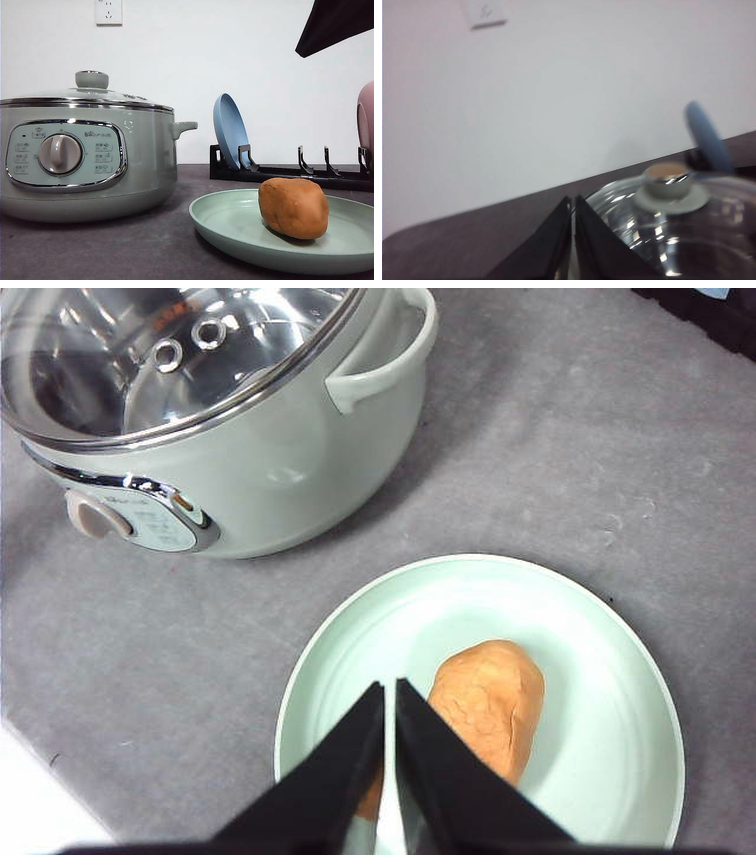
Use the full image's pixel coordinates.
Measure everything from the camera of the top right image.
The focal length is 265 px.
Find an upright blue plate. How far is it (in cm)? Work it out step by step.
Position in the image: (706, 137)
Endpoints: (696, 146), (718, 134)
Size in the image = sqrt((718 - 696)^2 + (146 - 134)^2) = 25 px
Physical size: about 4.8 cm
Depth = focal length * physical size / size in the image = 265 * 4.8 / 25 = 50.9 cm
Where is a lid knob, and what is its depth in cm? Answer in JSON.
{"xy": [668, 177], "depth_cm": 26.1}
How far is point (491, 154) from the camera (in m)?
0.74
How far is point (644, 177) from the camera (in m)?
0.28
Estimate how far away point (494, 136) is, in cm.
73.2
